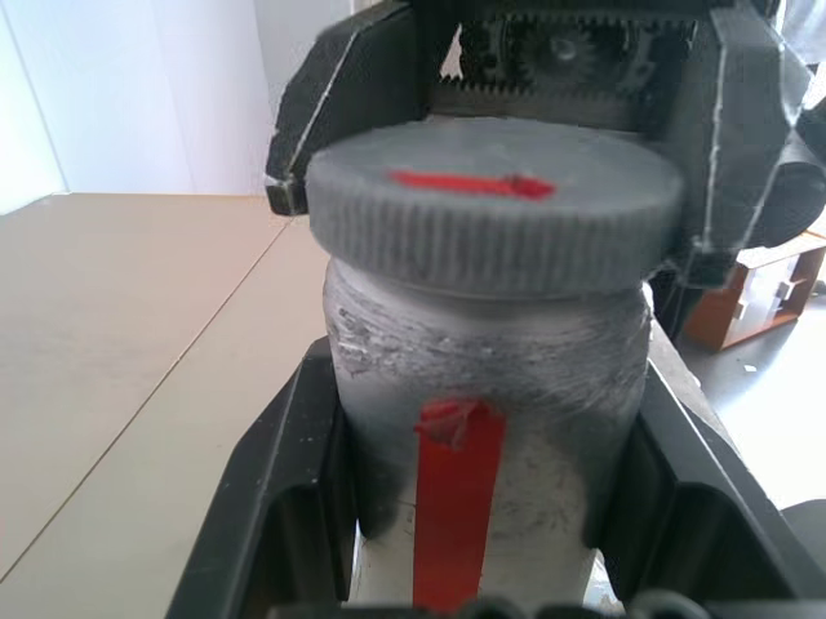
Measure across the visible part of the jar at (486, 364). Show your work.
Real span ≈ 3.9 cm
Edge pixels: (334, 364), (645, 364)
Span in pixels = 645 - 334 = 311 px
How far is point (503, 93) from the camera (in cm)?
9.9
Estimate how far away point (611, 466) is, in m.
0.07
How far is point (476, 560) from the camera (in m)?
0.07
